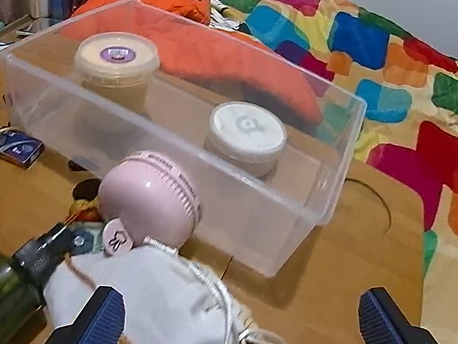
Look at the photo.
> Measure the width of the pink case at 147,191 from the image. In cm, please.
5.8
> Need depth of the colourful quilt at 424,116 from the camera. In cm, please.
62.9
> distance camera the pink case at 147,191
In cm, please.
18.4
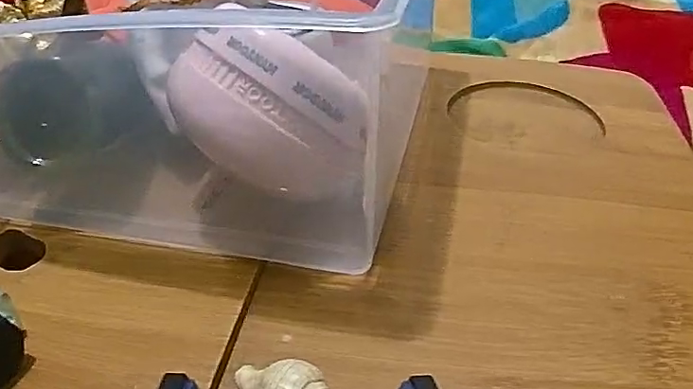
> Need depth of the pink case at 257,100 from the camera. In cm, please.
12.9
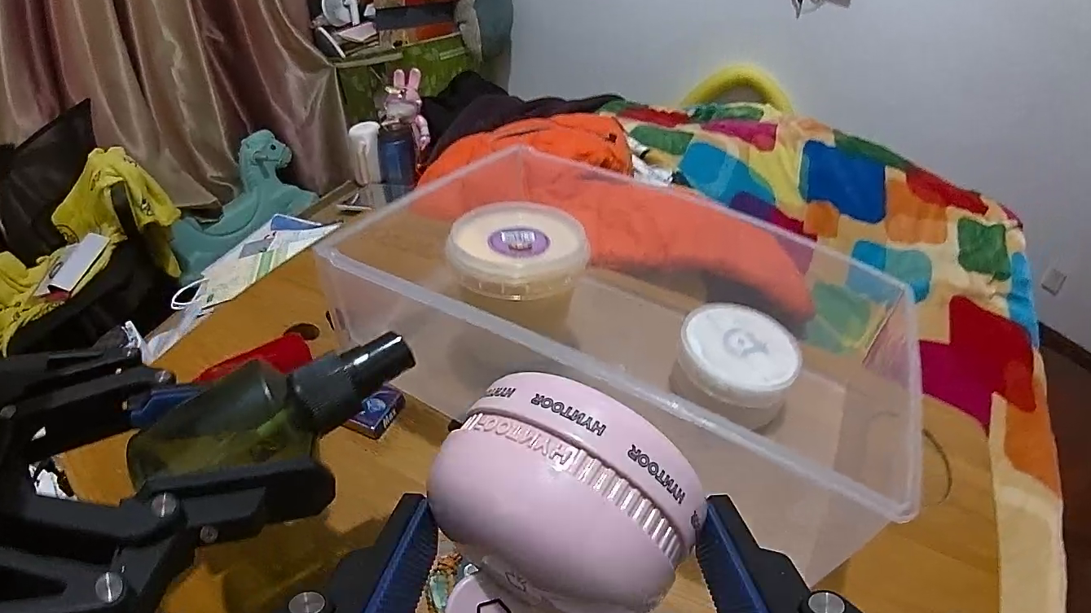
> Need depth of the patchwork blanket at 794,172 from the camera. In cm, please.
70.4
